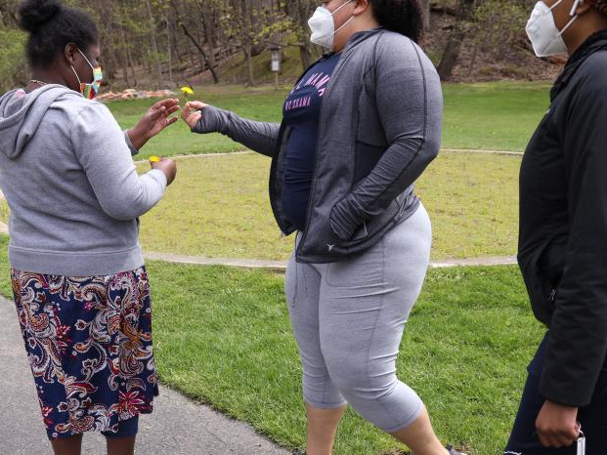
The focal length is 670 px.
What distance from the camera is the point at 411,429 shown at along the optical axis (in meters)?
2.37

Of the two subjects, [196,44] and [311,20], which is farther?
[196,44]

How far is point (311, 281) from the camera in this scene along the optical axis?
2.39 meters

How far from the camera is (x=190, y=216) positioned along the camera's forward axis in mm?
7398

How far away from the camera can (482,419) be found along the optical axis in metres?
3.08

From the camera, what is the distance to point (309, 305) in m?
2.43

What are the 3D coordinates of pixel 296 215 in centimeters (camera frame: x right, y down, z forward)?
(-2, -4, 232)

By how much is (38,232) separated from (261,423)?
142 cm

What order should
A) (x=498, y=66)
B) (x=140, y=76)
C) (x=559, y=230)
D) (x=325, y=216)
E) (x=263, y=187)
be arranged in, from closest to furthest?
(x=559, y=230) < (x=325, y=216) < (x=263, y=187) < (x=498, y=66) < (x=140, y=76)

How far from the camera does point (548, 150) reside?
5.11ft

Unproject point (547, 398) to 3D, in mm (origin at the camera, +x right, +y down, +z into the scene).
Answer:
(566, 398, 1551)

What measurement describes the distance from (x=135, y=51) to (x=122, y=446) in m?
40.1

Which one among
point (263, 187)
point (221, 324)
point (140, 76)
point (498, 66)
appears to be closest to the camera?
point (221, 324)

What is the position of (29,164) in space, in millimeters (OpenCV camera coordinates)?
(-912, -210, 2207)

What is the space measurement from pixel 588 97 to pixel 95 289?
1.67m

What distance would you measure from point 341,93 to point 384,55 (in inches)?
6.9

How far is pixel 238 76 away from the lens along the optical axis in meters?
34.9

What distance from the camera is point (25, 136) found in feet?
7.07

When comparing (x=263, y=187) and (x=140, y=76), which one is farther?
(x=140, y=76)

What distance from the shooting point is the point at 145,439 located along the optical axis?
3.05 metres

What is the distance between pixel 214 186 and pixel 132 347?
6.69 m

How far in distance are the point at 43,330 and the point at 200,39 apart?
4158 centimetres

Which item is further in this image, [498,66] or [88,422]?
[498,66]
